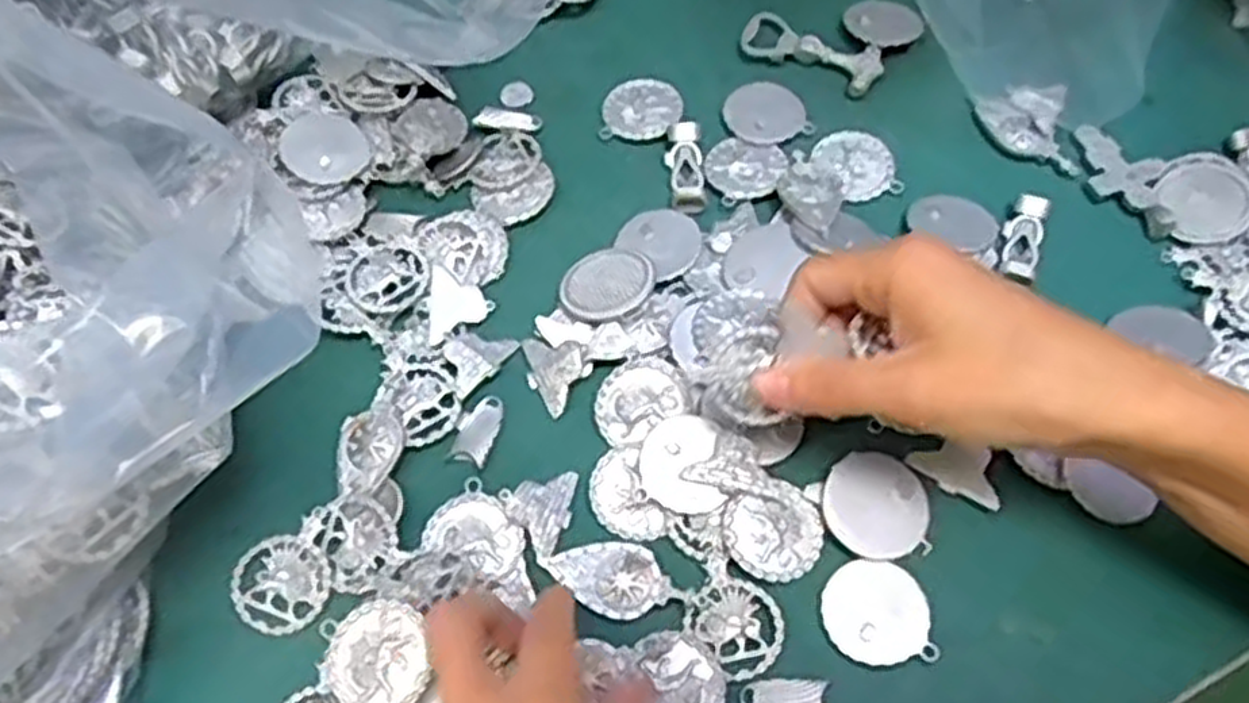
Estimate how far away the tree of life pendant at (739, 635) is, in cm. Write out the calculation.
Edges: (703, 585), (773, 664)
Physical span ~ 3.7 cm
Span in the image = sqrt((773 - 703)**2 + (664 - 585)**2) = 106 px
Focal length ~ 970 px
Depth = focal length * physical span / span in the image = 970 * 3.7 / 106 = 33.9 cm
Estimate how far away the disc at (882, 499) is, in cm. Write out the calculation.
Edges: (821, 505), (929, 505)
Physical span ~ 4.0 cm
Span in the image = 929 - 821 = 108 px
Depth = focal length * physical span / span in the image = 970 * 4.0 / 108 = 35.9 cm
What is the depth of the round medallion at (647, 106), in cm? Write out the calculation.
Edges: (600, 108), (684, 108)
Physical span ~ 3.9 cm
Span in the image = 684 - 600 = 84 px
Depth = focal length * physical span / span in the image = 970 * 3.9 / 84 = 45.0 cm
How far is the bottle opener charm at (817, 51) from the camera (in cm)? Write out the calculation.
Edges: (746, 23), (881, 76)
Physical span ~ 7.0 cm
Span in the image = sqrt((881 - 746)**2 + (76 - 23)**2) = 145 px
Depth = focal length * physical span / span in the image = 970 * 7.0 / 145 = 46.8 cm
